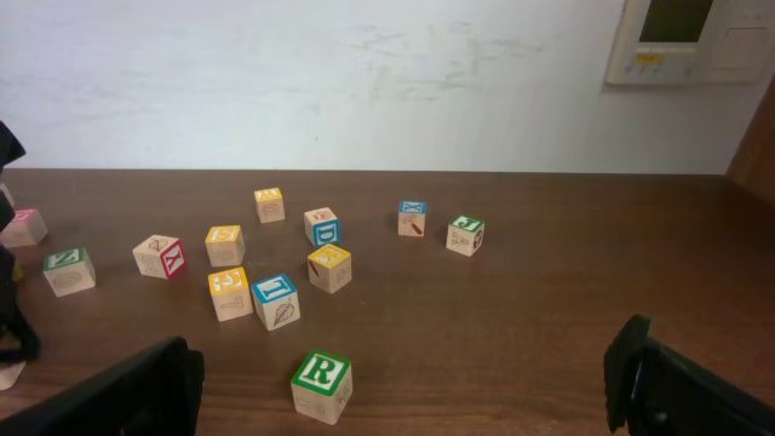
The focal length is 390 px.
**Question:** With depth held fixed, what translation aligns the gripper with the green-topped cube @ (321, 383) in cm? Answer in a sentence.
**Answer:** The sideways and vertical offset from the gripper's axis to the green-topped cube @ (321, 383) is 4.1 centimeters left and 12.9 centimeters down.

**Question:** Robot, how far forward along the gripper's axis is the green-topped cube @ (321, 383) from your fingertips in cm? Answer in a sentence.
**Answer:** Projected onto the approach axis, the distance from the fingertips to the green-topped cube @ (321, 383) comes to 11.1 centimeters.

